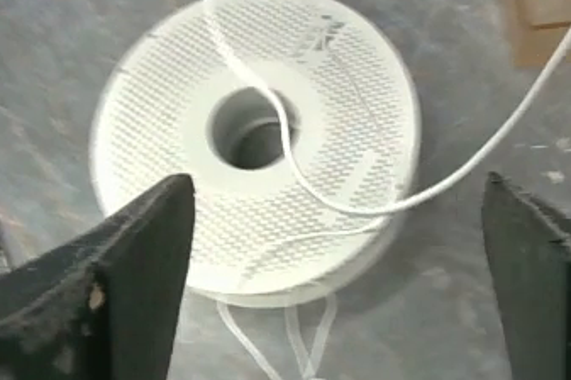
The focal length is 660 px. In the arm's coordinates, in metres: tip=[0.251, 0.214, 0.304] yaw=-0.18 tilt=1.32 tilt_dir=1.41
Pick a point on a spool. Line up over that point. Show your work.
Spool: pixel (177, 111)
Where the gripper would land: (368, 338)
Gap right in the picture: about -0.114 m
Gap up in the picture: about 0.130 m
Picture right, in the arm's axes = (cos(yaw), sin(yaw)) = (cos(-0.18), sin(-0.18)) = (0.984, -0.179)
Picture up, in the arm's axes = (-sin(yaw), cos(yaw)) = (0.179, 0.984)
Move = gap right * picture right + gap up * picture up = -0.114 * (0.984, -0.179) + 0.130 * (0.179, 0.984) = (-0.089, 0.148) m
Goal = tip + move = (0.251, 0.214) + (-0.089, 0.148) = (0.162, 0.362) m
Distance to move = sqrt((-0.089)^2 + 0.148^2) = 0.173 m
Lined up already (within 0.02 m)? 0.173 >= 0.02, so no
